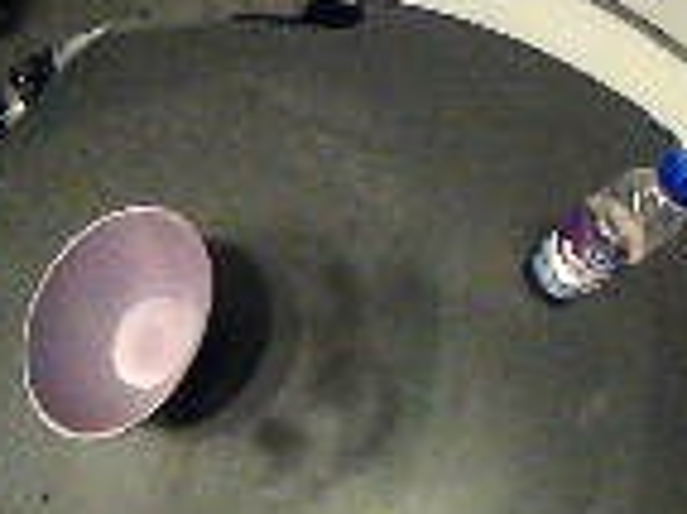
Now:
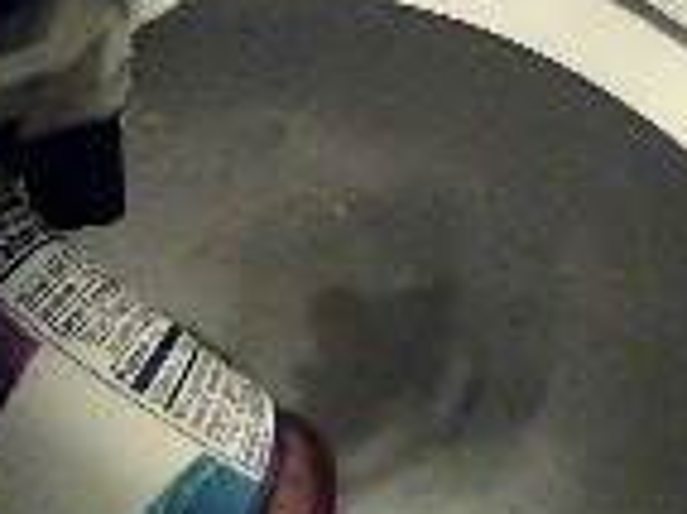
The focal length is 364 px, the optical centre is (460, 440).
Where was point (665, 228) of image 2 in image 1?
[584, 134]
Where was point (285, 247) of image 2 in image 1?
[285, 169]
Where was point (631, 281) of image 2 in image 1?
[565, 171]
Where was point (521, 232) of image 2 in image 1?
[472, 143]
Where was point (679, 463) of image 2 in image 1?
[639, 302]
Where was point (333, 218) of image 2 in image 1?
[321, 145]
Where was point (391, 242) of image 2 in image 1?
[372, 157]
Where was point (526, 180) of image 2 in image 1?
[466, 107]
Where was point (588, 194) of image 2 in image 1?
[517, 114]
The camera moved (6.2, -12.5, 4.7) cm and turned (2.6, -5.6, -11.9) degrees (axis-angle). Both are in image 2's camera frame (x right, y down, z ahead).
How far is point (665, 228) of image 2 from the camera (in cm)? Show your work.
In image 1: (584, 134)
Lens distortion: too large to triangulate
Estimated depth ≈ 36.8 cm
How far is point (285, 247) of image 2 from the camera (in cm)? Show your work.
In image 1: (285, 169)
Lens distortion: too large to triangulate
Estimated depth ≈ 27.5 cm
